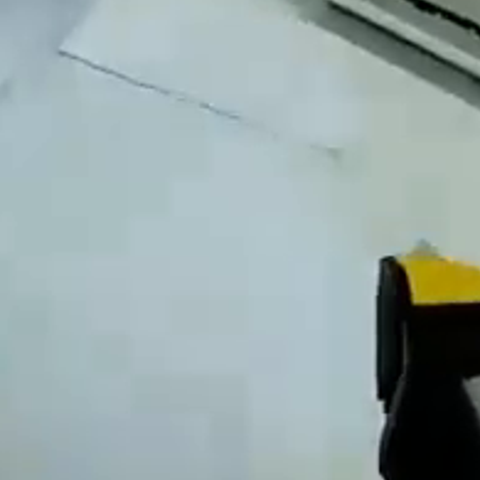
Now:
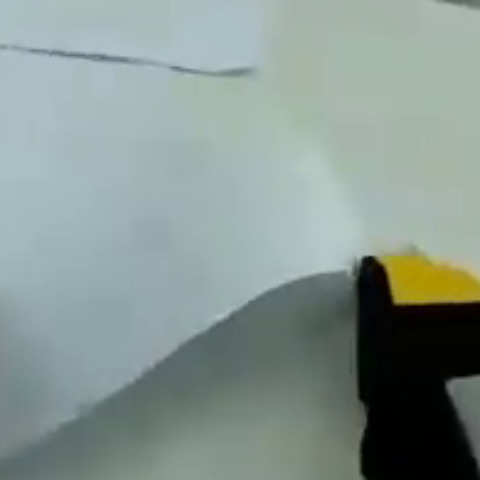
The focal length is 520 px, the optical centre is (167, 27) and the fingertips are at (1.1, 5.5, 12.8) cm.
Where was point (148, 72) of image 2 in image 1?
[256, 135]
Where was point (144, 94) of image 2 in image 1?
[251, 157]
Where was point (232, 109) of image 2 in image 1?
[320, 186]
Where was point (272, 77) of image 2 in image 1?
[351, 159]
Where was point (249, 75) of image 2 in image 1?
[337, 155]
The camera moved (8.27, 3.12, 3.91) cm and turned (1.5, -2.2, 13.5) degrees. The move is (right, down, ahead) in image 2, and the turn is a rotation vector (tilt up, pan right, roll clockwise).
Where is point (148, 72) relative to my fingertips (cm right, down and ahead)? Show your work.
Match in image 1: (256, 135)
Lens distortion: small
With the camera's turn undone = (256, 135) rotated by (-1.5, 2.2, -13.5) degrees = (302, 124)
Disparity in x = 302 - 148 = 154 px
Pixels from centre = 302 - 167 = 135 px
Depth = (focal length · move right - pixels from centre · move ahead) / disparity = (520 · 8.27 - 135 · 3.91) / 154 = (4300.4 - 527.85) / 154 = 3772.55 / 154 = 24.5 cm
Right of the camera = (x - centre x) · depth / focal length = (148 - 167) · 24.5 / 520 = -0.9 cm
Down from the camera = (y - centre y) · depth / focal length = (72 - 27) · 24.5 / 520 = 2.1 cm
From the fingertips = (right, down, depth) - fingertips = (-0.9, 2.1, 24.5) - (1.1, 5.5, 12.8) = (-2.0, -3.4, 11.7) cm
Between the fingers? no
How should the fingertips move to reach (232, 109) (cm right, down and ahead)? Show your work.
Match in image 1: (320, 186)
Lens distortion: too large to triangulate
Depth by eye ≈ 20.6 cm
Right of the camera = (x - centre x) · depth / focal length = (232 - 167) · 20.6 / 520 = 2.6 cm
Down from the camera = (y - centre y) · depth / focal length = (109 - 27) · 20.6 / 520 = 3.2 cm
From the fingertips = (right, down, depth) - fingertips = (2.6, 3.2, 20.6) - (1.1, 5.5, 12.8) = (1.5, -2.3, 7.8) cm
Between the fingers? no
